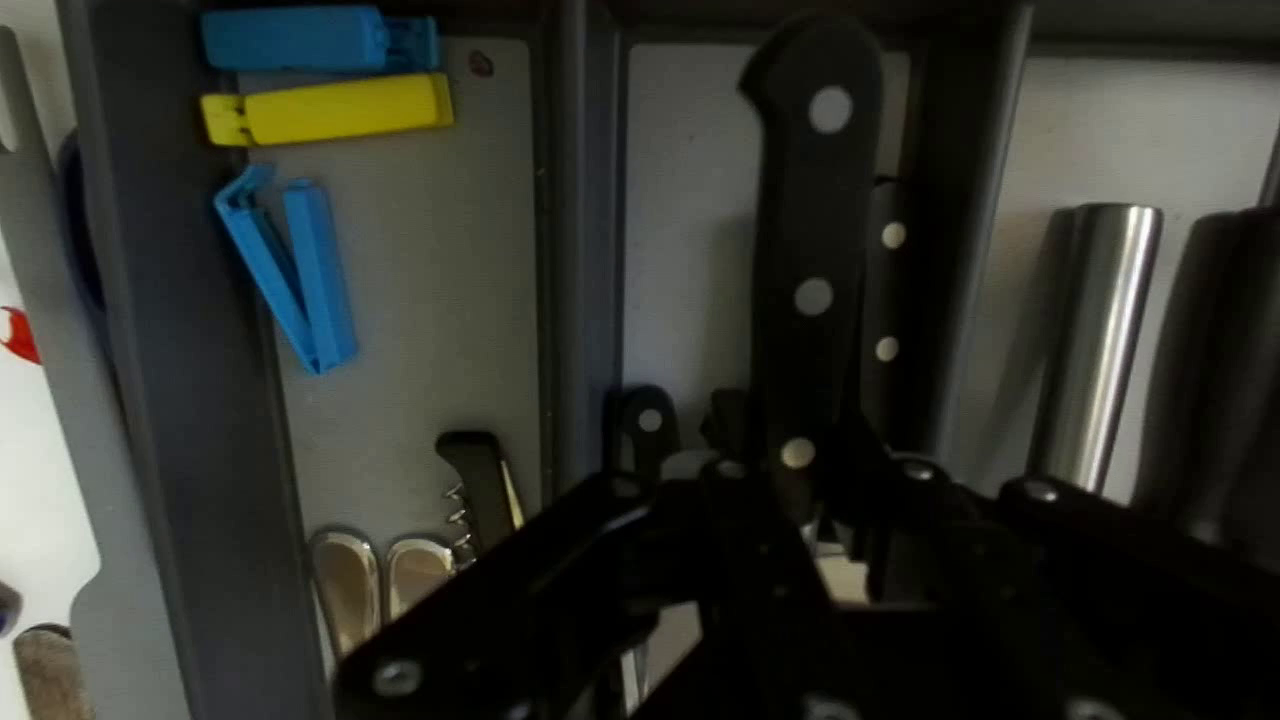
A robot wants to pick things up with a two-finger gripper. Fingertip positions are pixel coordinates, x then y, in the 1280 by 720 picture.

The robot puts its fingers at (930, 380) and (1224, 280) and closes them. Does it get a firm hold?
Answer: No

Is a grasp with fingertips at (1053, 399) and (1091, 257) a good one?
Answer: No

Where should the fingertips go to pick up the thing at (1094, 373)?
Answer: [[1003, 458], [1148, 189]]

